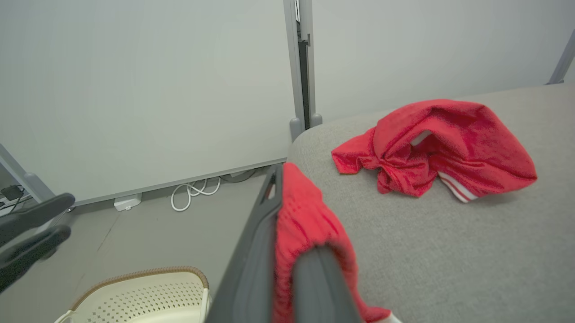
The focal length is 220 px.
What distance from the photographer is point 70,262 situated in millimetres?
677

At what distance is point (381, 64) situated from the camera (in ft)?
2.353

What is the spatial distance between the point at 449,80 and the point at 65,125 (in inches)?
51.58

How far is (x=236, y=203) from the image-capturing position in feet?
2.660

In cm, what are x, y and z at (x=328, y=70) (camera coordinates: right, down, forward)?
(13.8, -29.0, 70.2)

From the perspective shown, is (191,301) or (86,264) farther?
(86,264)

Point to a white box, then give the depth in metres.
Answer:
(127, 202), 0.848 metres

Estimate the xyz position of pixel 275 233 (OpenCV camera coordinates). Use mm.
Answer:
(-3, 22, 65)

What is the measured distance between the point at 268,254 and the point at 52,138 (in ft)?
3.133

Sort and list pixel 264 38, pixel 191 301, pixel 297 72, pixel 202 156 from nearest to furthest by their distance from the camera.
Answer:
pixel 191 301, pixel 264 38, pixel 297 72, pixel 202 156

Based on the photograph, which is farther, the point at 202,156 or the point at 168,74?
the point at 202,156

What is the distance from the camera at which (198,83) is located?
655 millimetres

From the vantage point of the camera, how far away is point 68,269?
65.3 centimetres

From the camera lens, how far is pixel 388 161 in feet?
0.898

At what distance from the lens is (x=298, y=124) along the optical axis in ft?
2.586

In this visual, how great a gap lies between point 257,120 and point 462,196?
2.035 feet

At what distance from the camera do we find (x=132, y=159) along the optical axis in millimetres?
751

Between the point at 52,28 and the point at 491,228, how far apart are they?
94.9 cm
